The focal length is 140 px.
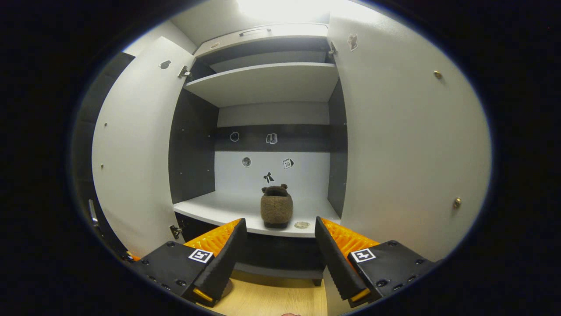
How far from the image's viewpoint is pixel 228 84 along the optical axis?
0.363m

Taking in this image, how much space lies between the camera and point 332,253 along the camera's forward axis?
0.260 ft

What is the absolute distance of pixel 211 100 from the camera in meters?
0.478

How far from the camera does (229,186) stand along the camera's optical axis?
0.577 meters

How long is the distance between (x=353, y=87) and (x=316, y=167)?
381 mm

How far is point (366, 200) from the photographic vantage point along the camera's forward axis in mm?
167

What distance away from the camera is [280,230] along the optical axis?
28.4cm

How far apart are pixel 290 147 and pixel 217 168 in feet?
1.119

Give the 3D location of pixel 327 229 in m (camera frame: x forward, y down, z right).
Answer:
(0.110, 0.071, 0.042)

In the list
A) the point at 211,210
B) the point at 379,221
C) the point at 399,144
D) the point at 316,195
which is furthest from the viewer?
the point at 316,195

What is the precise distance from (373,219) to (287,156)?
42.7cm

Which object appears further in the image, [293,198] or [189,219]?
[293,198]

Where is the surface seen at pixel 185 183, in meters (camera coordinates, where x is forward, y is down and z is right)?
(0.392, 0.086, -0.331)

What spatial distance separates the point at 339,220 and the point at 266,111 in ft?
1.712

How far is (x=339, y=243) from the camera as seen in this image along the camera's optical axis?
0.086m

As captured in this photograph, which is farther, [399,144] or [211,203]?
[211,203]

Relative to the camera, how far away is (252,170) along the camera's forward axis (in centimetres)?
56.0

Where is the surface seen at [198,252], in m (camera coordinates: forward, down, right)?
(0.061, 0.069, -0.055)

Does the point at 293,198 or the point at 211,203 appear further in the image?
the point at 293,198

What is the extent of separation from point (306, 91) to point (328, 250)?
0.500 metres

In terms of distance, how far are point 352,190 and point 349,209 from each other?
0.137 ft

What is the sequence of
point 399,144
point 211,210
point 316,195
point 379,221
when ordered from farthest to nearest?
point 316,195 → point 211,210 → point 379,221 → point 399,144

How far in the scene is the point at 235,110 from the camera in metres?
0.569
